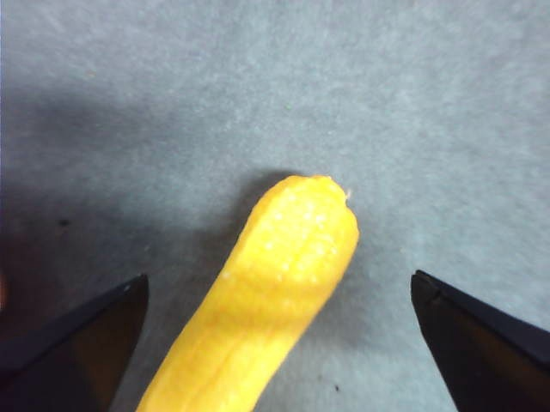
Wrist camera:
**Relative to the gripper, how far over to the left or right is the corn @ <267, 310>?**
Left 0.2 in.

**From the gripper's perspective, how far above or below its aim is the corn @ <267, 310>?**
Down 0.4 in.

**what is distance of the corn @ <267, 310> to the camera
1: 7.6 in
2: 5.3 in**
2

